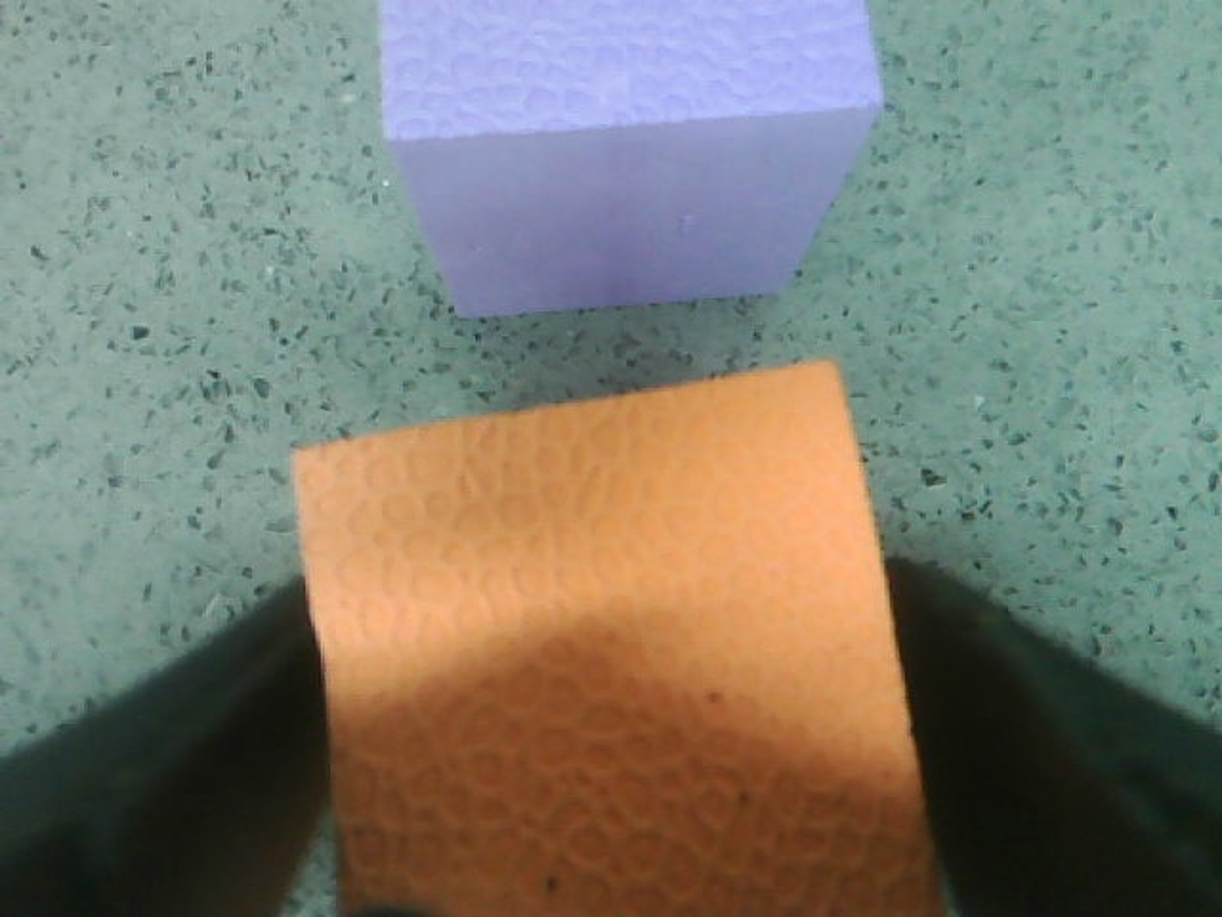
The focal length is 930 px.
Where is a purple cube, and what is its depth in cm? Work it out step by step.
Position in the image: (596, 151)
Edges: (396, 158), (854, 158)
Span in pixels = 854 − 396 = 458 px
True span ≈ 5.9 cm
Distance from the camera = focal length × true span ÷ span in pixels = 930 × 5.9 ÷ 458 = 12.0 cm
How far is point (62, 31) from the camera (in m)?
0.181
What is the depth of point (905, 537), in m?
0.158
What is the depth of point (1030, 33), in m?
0.184
